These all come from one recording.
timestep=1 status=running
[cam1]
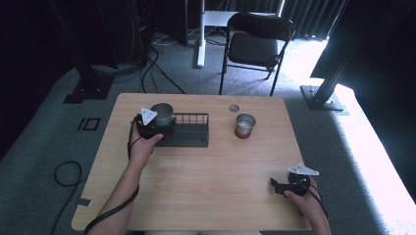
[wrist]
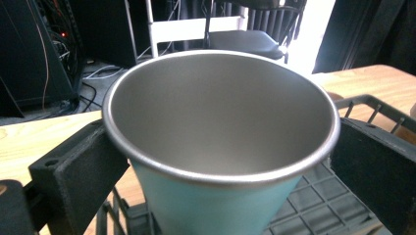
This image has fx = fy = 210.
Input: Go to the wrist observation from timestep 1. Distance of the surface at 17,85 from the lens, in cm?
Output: Approx. 113.9 cm
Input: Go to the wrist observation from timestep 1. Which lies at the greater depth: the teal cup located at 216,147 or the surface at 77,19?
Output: The surface at 77,19
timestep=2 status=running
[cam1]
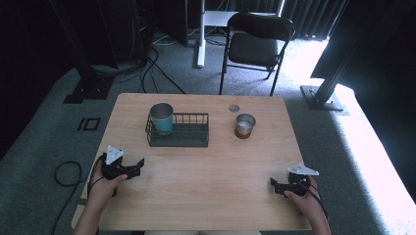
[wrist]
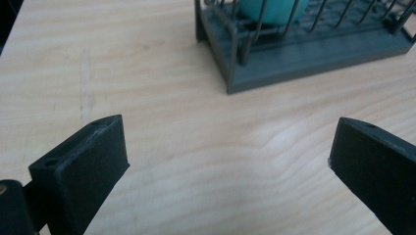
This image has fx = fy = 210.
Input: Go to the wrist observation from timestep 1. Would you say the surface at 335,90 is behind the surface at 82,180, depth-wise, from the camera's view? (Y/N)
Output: Y
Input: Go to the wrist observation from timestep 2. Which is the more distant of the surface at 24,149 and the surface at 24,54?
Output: The surface at 24,54
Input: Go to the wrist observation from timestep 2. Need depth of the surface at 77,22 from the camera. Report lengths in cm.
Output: Approx. 26.6 cm
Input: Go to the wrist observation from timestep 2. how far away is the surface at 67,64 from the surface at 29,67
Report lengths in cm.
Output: Approx. 3.4 cm
